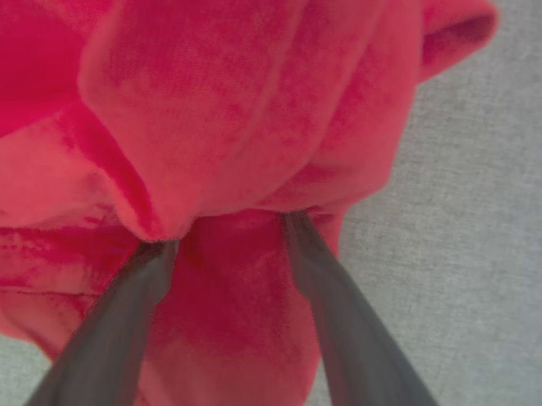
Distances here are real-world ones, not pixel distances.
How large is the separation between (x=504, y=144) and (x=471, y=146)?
0.011m

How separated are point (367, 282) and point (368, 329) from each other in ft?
0.147

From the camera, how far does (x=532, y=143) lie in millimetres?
95

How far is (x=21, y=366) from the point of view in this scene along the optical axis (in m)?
0.128

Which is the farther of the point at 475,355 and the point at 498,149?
the point at 475,355

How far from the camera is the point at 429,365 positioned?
0.119 m

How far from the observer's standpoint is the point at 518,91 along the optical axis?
9.1 centimetres

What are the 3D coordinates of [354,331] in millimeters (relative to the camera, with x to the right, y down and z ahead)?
(18, 28, 64)

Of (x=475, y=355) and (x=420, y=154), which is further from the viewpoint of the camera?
(x=475, y=355)

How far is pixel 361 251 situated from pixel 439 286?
1.32 inches

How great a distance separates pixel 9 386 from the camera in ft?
0.432

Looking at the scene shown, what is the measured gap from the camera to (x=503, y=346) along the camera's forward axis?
11.8 centimetres

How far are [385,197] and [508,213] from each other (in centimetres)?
4.5

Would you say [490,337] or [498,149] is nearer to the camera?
[498,149]

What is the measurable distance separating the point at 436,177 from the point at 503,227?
0.032 m

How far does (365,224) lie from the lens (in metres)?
0.100

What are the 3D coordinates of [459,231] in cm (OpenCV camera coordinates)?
(6.6, 1.0, 10.2)

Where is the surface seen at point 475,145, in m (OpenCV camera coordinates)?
(0.066, -0.019, 0.094)

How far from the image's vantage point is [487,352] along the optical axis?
0.119 m

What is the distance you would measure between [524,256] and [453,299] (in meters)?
0.029

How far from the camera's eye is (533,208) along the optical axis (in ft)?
0.333
